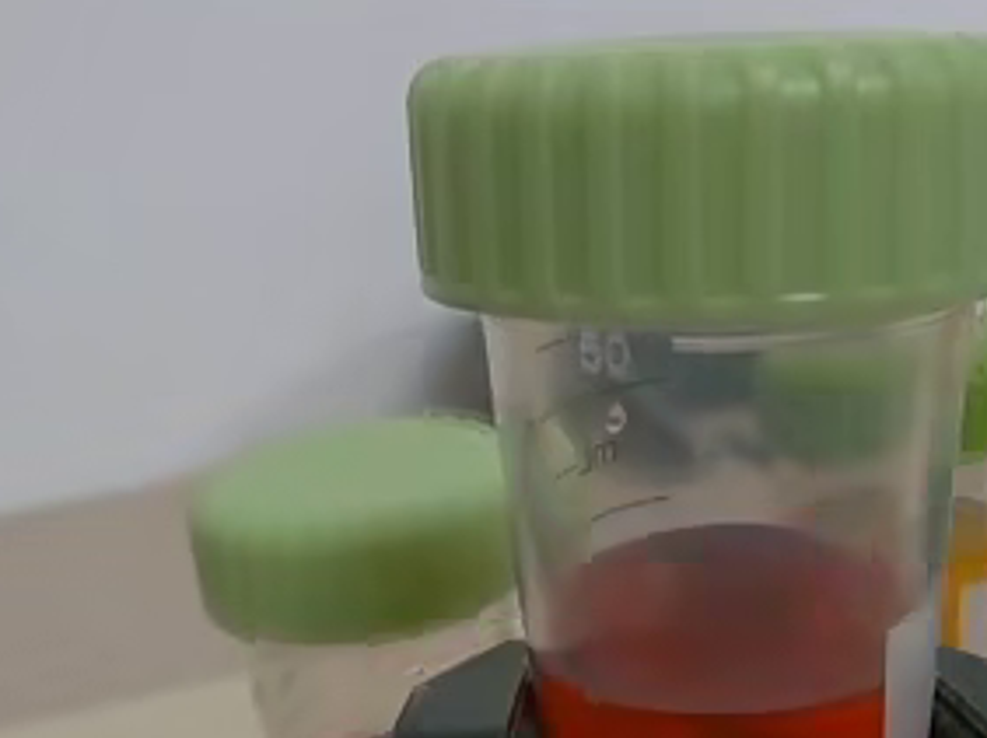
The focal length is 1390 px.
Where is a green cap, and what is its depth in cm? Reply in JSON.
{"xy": [687, 180], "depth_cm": 6.3}
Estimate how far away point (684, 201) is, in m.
0.06
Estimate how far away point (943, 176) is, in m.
0.06
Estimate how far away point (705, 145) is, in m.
0.06
